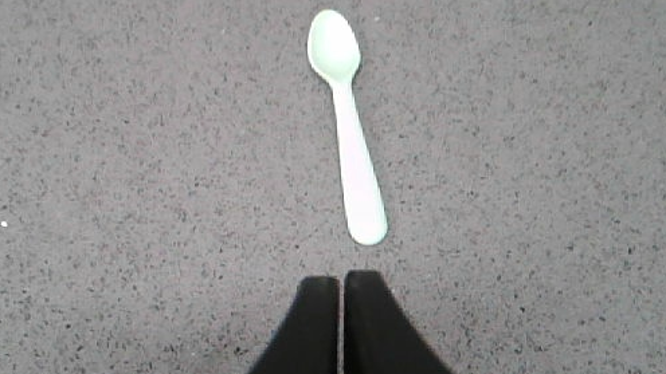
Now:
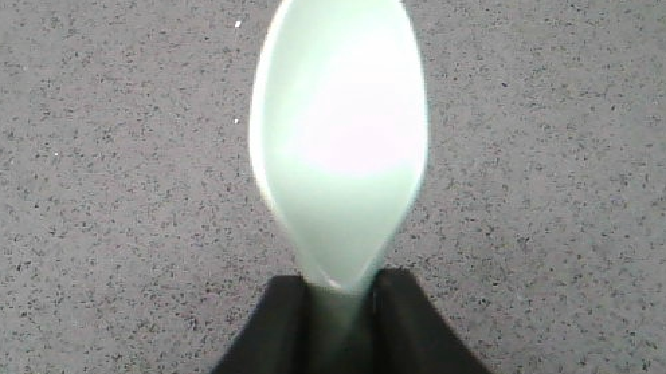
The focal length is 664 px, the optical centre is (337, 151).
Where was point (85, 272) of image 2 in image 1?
[70, 169]
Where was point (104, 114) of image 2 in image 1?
[88, 24]
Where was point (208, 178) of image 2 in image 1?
[196, 84]
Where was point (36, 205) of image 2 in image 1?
[19, 107]
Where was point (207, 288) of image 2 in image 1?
[196, 184]
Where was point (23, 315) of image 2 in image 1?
[5, 209]
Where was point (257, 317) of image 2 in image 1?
on the gripper
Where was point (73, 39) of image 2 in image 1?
out of view
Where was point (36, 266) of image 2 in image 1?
[19, 163]
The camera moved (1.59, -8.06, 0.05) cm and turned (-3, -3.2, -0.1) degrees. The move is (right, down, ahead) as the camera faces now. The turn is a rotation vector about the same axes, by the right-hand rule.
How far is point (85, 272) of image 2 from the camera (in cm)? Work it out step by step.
Same point in image 1: (70, 169)
Lens distortion: small
With the camera's turn undone = (70, 169) rotated by (3, 3.2, 0.1) degrees = (112, 134)
Disparity in y = 134 - 272 = -138 px
Pixels from centre = 134 - 151 = -17 px
Depth = (focal length * move down - pixels from centre * move ahead) / disparity = (664 * (-8.06) - (-17) * 0.05) / (-138) = (-5351.84 - (-0.85)) / (-138) = -5350.99 / (-138) = 38.8 cm
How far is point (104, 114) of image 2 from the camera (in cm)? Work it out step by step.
Same point in image 1: (88, 24)
Lens distortion: small
With the camera's turn undone = (88, 24) rotated by (3, 3.2, 0.1) degrees = (127, -10)
Disparity in y = -10 - 114 = -124 px
Pixels from centre = -10 - 151 = -161 px
Depth = (focal length * move down - pixels from centre * move ahead) / disparity = (664 * (-8.06) - (-161) * 0.05) / (-124) = (-5351.84 - (-8.05)) / (-124) = -5343.79 / (-124) = 43.1 cm
